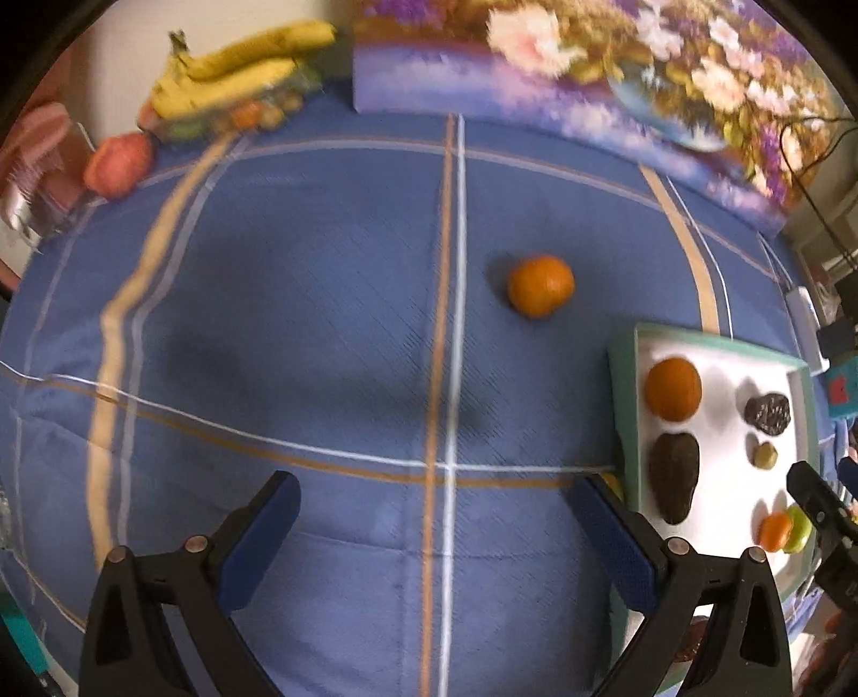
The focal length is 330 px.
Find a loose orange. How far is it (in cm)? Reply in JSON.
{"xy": [540, 286], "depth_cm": 15.2}
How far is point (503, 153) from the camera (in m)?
0.215
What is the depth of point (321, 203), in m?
0.186
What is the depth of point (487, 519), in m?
0.147
